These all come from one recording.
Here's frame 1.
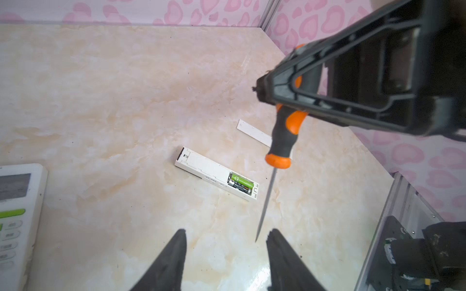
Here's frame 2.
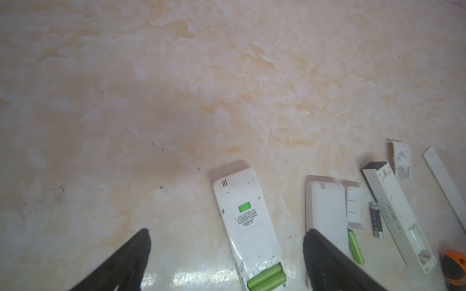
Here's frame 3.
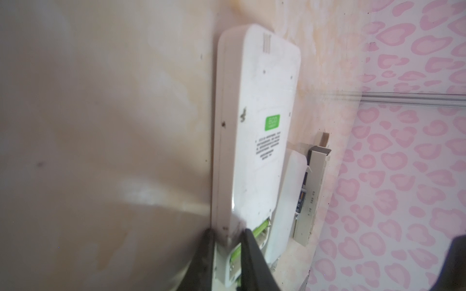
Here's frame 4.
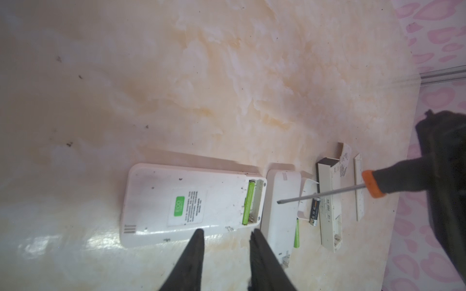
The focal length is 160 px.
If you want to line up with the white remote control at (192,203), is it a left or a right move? left
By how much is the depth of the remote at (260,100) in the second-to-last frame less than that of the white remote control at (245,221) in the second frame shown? 11.2 cm
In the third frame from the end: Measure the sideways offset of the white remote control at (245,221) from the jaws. right: 2.4 cm
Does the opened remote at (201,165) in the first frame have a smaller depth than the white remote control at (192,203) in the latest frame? nope
